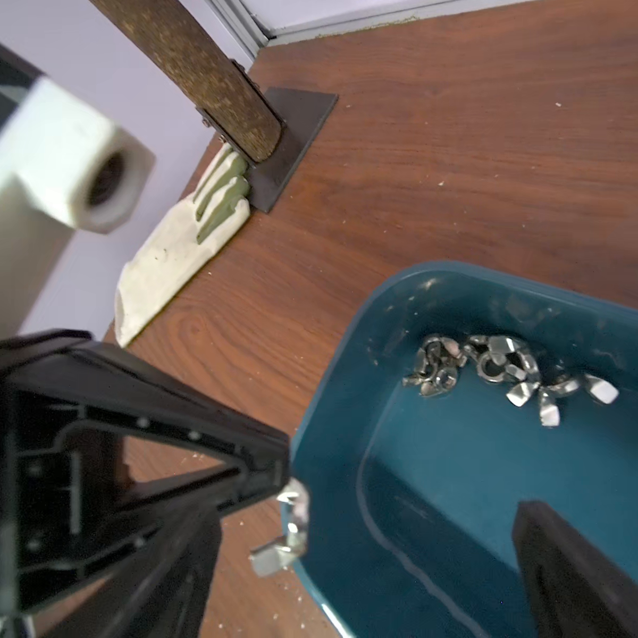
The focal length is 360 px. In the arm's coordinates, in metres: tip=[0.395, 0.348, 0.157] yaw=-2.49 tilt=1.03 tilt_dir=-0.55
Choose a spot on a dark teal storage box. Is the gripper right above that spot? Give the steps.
Dark teal storage box: pixel (417, 472)
Spot straight below the gripper: (473, 520)
Gap right in the image ≈ -0.030 m
Gap up in the image ≈ 0.023 m
Image right, in the arm's axes = (cos(yaw), sin(yaw)) = (cos(-2.49), sin(-2.49)) = (-0.795, -0.606)
Image up, in the arm's axes = (-sin(yaw), cos(yaw)) = (0.606, -0.795)
Move = gap right × image right + gap up × image up = -0.030 × (-0.795, -0.606) + 0.023 × (0.606, -0.795) = (0.038, 0.000) m
Goal = tip + move = (0.395, 0.348) + (0.038, 0.000) = (0.433, 0.348) m
Length of the move = √(0.038² + 0.000²) = 0.038 m
Lined up (within 0.02 m)? 0.038 ≥ 0.02, so no
